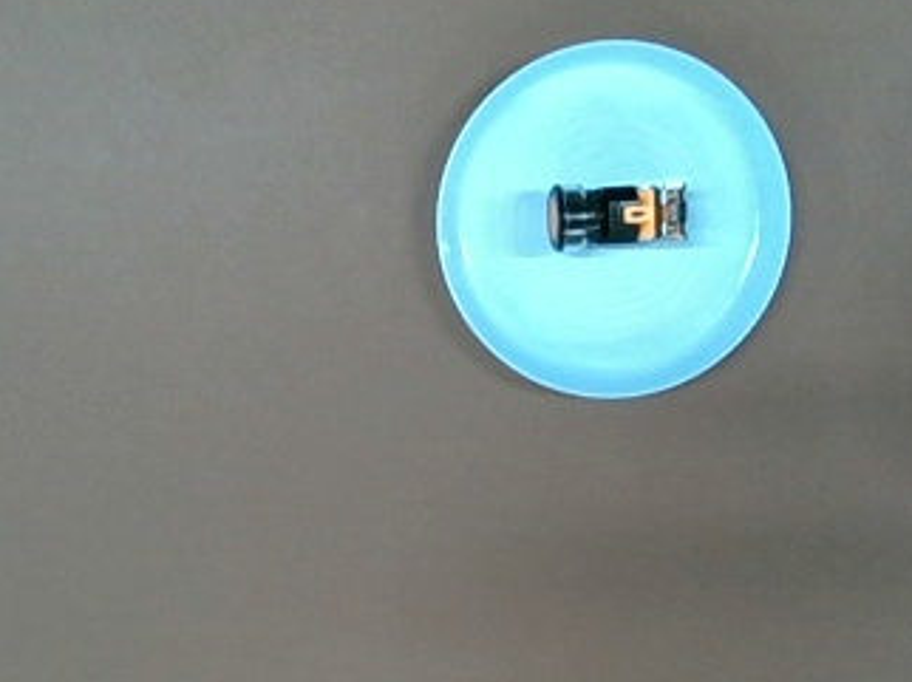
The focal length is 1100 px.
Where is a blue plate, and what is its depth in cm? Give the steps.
Location: (630, 321)
Opposite edges: (613, 41), (613, 397)
Size in the image = 397 - 41 = 356 px
Actual size: about 18.6 cm
Depth = focal length * actual size / size in the image = 1100 * 18.6 / 356 = 57.5 cm
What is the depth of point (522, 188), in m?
0.586
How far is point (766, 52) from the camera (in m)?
0.577
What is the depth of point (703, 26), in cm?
57.6
